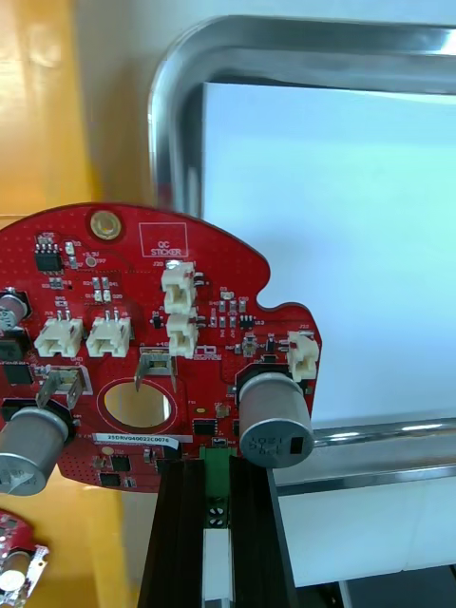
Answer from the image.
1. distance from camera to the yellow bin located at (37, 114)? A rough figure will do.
roughly 18 cm
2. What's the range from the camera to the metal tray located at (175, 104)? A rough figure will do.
roughly 16 cm
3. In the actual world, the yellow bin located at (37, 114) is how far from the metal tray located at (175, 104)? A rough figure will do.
roughly 7 cm
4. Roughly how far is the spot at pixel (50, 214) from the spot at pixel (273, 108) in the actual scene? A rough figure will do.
roughly 14 cm
